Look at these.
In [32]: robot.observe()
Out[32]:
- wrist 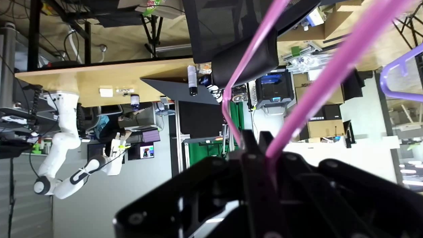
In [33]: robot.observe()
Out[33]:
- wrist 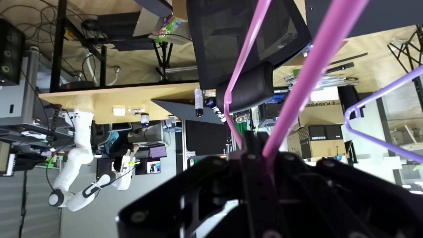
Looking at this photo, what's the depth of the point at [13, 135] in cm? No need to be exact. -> The point at [13, 135] sits about 252 centimetres away.
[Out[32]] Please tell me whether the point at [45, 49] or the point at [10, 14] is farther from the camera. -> The farther one is the point at [45, 49].
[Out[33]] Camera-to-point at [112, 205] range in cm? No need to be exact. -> The camera is 428 centimetres from the point at [112, 205].
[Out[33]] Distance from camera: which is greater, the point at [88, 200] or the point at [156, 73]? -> Looks like the point at [156, 73].
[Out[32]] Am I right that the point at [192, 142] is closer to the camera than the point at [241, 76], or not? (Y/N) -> N
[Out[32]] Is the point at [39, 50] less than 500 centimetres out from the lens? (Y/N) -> Y
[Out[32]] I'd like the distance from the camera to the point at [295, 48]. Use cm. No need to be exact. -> I'd say 315 centimetres.
